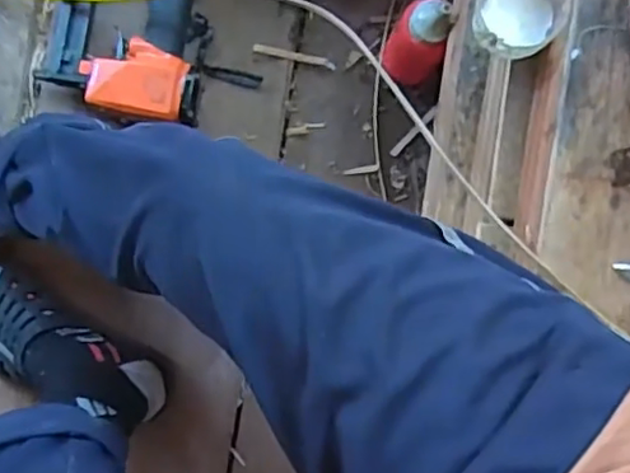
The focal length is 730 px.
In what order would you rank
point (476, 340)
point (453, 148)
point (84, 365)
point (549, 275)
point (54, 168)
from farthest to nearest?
point (84, 365), point (453, 148), point (54, 168), point (549, 275), point (476, 340)

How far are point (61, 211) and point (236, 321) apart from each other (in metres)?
0.205

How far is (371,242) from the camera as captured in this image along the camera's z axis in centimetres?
38.4

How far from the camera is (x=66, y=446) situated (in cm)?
53.8

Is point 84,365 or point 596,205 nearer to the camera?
point 596,205

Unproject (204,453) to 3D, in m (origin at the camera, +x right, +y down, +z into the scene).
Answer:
(-0.118, 0.231, 0.765)

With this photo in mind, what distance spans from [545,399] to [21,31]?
0.652 m

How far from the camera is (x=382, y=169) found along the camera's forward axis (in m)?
0.800

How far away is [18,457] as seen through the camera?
532 mm

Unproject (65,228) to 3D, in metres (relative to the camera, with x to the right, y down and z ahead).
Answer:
(-0.183, -0.006, 0.525)

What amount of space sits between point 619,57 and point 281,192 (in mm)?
238

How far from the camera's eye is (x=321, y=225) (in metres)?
0.380

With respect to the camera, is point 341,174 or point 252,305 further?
point 341,174

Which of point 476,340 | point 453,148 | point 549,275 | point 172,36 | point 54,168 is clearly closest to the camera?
point 476,340

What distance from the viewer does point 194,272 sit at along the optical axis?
0.405 meters

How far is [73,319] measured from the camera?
2.466 ft

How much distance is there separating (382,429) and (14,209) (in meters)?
0.379

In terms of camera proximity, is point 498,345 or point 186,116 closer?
point 498,345

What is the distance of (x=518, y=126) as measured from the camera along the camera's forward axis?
535mm

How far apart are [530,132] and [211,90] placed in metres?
0.349

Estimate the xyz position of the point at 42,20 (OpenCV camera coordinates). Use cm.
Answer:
(-29.1, -23.0, 76.8)

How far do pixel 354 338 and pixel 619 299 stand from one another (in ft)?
0.635

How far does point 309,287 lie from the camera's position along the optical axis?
37.5 centimetres
